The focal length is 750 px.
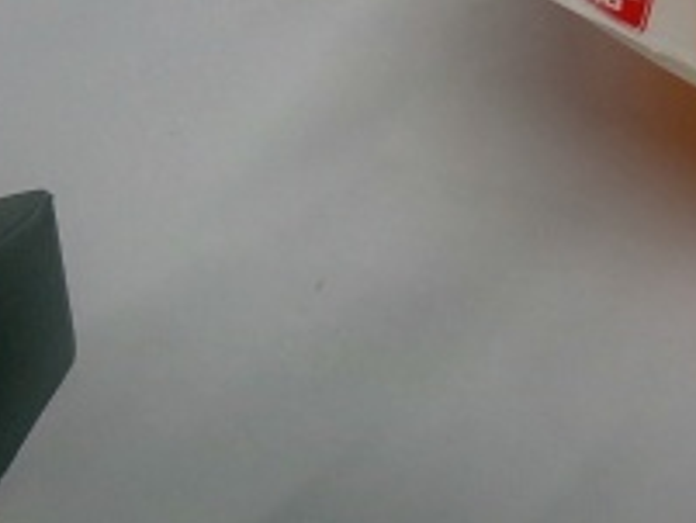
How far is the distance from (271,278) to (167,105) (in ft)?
0.197

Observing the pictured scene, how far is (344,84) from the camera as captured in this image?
0.194 m

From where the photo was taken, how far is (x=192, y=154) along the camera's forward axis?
0.178 metres

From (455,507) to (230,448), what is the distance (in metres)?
0.041

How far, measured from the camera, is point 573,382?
14.4 centimetres

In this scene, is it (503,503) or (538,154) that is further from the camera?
(538,154)

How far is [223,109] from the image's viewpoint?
0.188 m

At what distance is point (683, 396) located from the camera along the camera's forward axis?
0.470 feet

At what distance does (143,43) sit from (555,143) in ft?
0.369

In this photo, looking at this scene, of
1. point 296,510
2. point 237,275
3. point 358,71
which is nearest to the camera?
point 296,510

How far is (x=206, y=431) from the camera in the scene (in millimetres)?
137

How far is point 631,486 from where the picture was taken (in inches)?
5.22

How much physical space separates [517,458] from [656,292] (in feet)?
0.165

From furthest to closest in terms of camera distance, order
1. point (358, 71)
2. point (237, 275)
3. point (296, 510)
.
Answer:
point (358, 71), point (237, 275), point (296, 510)

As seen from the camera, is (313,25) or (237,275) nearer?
(237,275)

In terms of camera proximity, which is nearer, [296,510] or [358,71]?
[296,510]

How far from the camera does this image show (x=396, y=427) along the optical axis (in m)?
0.138

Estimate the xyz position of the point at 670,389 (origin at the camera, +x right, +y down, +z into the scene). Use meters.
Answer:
(0.062, 0.025, 0.144)

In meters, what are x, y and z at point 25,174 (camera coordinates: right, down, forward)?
(-0.075, -0.020, 0.173)

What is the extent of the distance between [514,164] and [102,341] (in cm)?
10.1

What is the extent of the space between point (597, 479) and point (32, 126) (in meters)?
0.149

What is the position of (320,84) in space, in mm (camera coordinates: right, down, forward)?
(-7, -46, 194)

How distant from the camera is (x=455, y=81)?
196 millimetres
